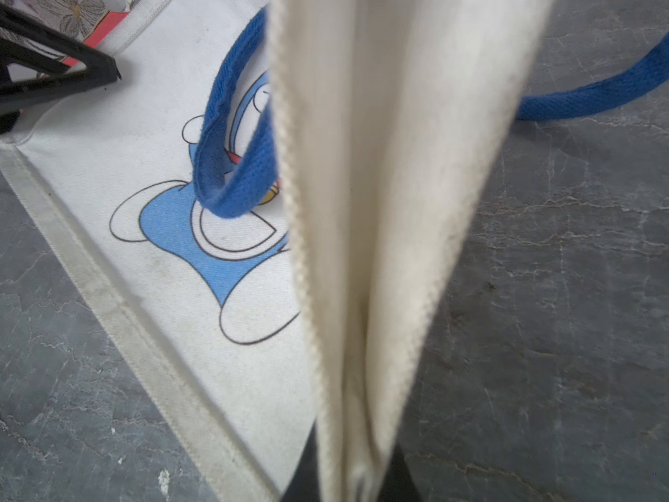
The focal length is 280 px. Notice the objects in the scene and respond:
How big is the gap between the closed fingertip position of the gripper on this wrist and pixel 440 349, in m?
0.064

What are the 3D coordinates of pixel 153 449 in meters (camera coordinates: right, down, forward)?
(-0.105, 0.107, 0.172)

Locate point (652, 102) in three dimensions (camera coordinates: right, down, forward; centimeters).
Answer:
(17.6, -7.7, 14.4)

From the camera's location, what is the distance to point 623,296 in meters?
0.119

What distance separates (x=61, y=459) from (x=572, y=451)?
29.2 cm

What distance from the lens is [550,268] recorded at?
13.4 cm

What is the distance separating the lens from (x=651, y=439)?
101 mm

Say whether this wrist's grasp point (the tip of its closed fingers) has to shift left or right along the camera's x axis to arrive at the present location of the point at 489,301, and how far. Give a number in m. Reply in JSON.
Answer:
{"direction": "right", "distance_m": 0.072}

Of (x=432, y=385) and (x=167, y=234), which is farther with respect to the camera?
(x=167, y=234)

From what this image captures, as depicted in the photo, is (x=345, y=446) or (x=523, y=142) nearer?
(x=345, y=446)

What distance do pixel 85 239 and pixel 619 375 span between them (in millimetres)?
286

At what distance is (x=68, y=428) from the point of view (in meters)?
0.205

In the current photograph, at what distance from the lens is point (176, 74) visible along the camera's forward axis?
0.202 metres

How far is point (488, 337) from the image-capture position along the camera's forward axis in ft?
0.437

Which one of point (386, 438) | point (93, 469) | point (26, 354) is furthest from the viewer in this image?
point (26, 354)

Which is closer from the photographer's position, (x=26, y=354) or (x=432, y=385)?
(x=432, y=385)

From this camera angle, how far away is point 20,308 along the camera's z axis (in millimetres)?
266

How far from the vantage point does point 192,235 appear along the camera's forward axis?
0.158 metres

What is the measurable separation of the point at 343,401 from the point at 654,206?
17.0cm

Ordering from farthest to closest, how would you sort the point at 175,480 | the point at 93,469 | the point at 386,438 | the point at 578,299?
the point at 93,469, the point at 175,480, the point at 578,299, the point at 386,438

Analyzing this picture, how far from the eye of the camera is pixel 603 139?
0.146 meters

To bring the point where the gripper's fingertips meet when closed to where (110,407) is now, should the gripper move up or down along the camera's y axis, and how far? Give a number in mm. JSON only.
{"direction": "down", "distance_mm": 47}

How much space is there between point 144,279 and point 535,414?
0.669 ft

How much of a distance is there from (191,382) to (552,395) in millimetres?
165

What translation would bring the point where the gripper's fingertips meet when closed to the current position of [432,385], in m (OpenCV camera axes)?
(0.042, 0.011, 0.038)

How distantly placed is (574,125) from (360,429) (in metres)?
0.192

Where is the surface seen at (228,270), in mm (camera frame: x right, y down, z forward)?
(-52, 9, 144)
